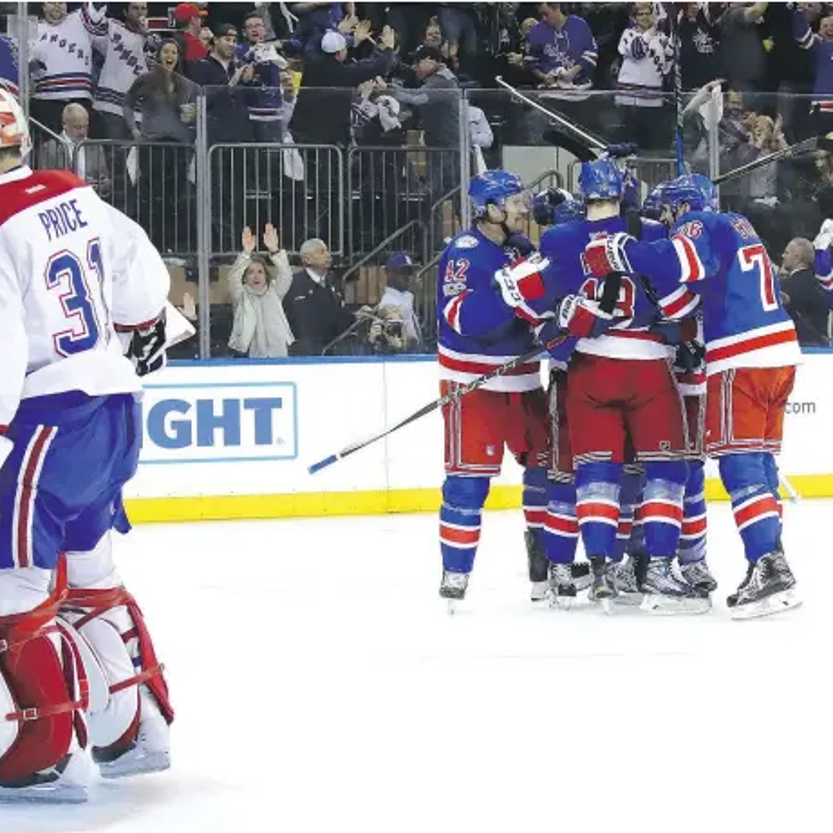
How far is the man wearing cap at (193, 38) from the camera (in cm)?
2225.0
